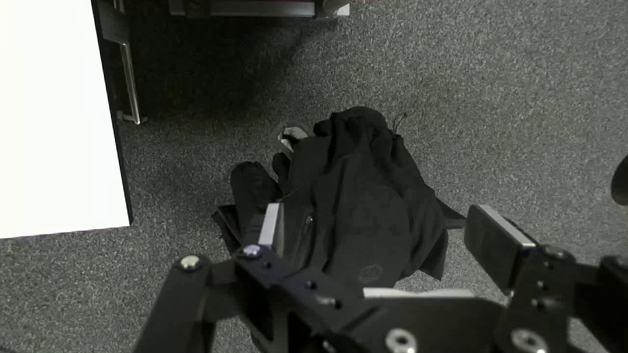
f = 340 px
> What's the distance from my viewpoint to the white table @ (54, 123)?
The camera is 501 millimetres from the white table @ (54, 123).
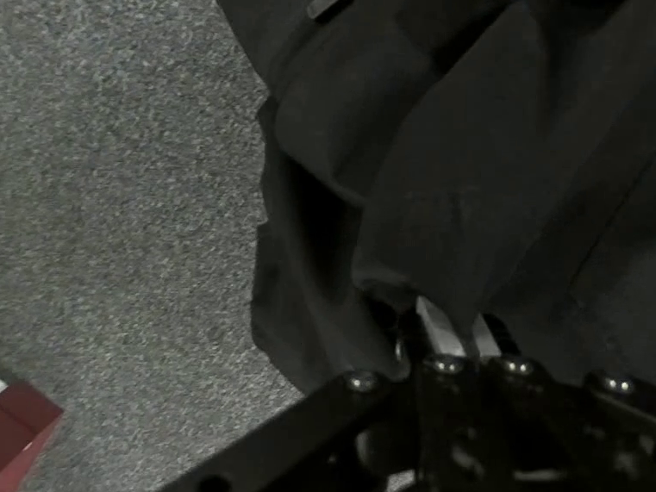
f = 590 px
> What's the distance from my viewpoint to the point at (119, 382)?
The camera is 1620 millimetres from the point at (119, 382).
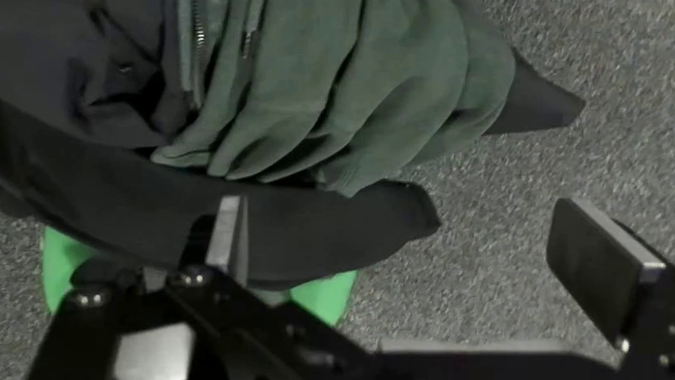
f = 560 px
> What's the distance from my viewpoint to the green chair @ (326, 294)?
The camera is 828 millimetres from the green chair @ (326, 294).
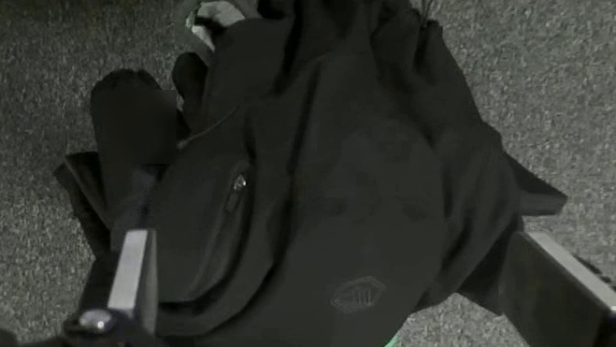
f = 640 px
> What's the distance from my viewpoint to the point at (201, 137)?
The camera is 605 millimetres from the point at (201, 137).
